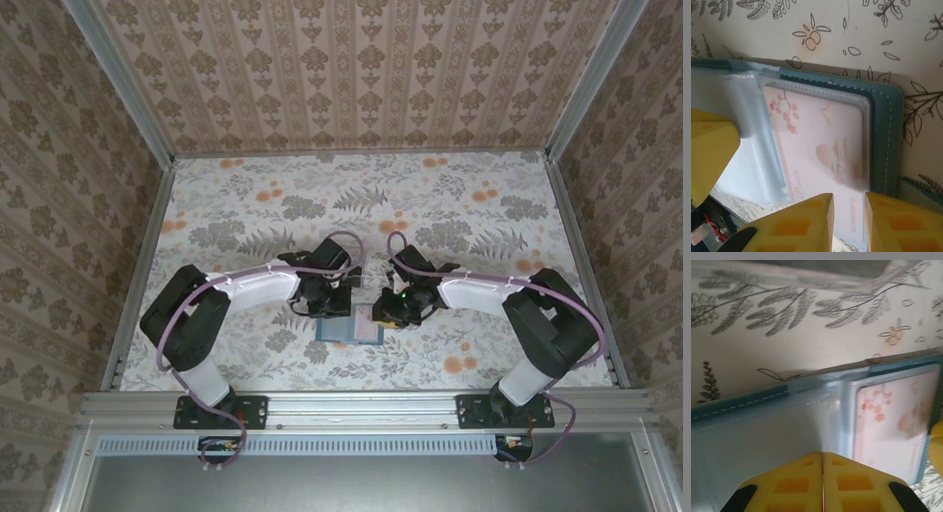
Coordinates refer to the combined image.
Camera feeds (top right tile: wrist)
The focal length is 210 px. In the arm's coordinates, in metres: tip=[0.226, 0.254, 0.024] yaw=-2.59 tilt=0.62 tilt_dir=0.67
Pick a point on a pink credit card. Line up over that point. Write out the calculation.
Pink credit card: pixel (829, 148)
Spot straight below the gripper: (856, 193)
Error right in the image ≈ -0.013 m
Error up in the image ≈ 0.020 m
Image right, in the arm's axes = (cos(yaw), sin(yaw)) = (cos(-2.59), sin(-2.59)) = (-0.852, -0.524)
Image up, in the arm's axes = (-sin(yaw), cos(yaw)) = (0.524, -0.852)
Move = error right · image right + error up · image up = -0.013 · (-0.852, -0.524) + 0.020 · (0.524, -0.852) = (0.022, -0.010) m
New position = tip + move = (0.226, 0.254) + (0.022, -0.010) = (0.248, 0.244) m
Distance to move = √(0.022² + (-0.010)²) = 0.024 m
Lined up before the move (within 0.02 m)? 0.024 ≥ 0.02, so no
